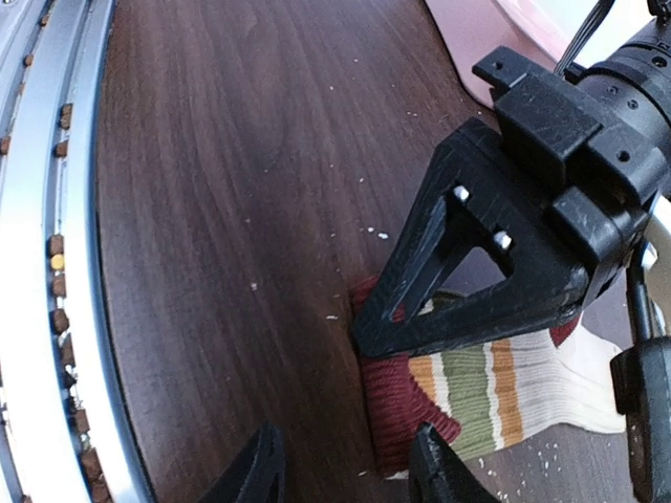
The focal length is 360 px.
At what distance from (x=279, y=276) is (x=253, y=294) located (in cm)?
1.4

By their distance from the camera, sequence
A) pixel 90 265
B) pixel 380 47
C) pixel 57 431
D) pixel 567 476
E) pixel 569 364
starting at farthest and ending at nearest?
pixel 380 47 → pixel 569 364 → pixel 567 476 → pixel 90 265 → pixel 57 431

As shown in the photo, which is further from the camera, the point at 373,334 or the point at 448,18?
the point at 448,18

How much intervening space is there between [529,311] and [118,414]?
0.132 m

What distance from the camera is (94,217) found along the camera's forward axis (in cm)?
11.4

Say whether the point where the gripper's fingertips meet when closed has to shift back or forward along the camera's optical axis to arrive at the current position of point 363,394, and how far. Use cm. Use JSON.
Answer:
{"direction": "forward", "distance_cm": 4.2}

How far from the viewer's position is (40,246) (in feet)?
0.324

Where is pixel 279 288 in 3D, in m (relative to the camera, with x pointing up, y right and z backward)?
(-0.015, -0.024, -0.138)

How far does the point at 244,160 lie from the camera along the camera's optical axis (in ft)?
0.510

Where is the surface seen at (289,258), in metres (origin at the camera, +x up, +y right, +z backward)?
(-0.004, -0.021, -0.146)

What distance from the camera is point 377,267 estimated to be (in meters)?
0.163

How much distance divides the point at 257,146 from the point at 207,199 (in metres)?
0.040

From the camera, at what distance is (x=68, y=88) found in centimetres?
12.6

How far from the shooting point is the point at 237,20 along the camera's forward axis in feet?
0.650

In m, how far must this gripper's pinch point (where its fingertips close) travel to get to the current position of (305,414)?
0.033

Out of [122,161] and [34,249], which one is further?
[122,161]

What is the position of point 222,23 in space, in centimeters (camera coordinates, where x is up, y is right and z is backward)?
(14.7, -7.7, -19.1)

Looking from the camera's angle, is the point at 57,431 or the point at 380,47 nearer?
the point at 57,431

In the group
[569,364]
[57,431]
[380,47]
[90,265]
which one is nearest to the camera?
[57,431]

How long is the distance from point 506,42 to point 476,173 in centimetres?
21.6

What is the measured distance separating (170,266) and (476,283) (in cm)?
15.6

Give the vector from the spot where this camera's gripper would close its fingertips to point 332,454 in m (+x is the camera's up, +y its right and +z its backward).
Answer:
(-0.022, -0.005, -0.026)

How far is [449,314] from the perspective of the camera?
0.104 m

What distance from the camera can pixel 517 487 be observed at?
14.5cm

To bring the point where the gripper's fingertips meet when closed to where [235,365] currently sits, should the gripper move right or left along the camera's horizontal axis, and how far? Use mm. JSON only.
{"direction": "left", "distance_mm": 39}

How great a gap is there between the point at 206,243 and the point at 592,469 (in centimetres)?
28.7

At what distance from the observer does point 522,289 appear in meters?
0.088
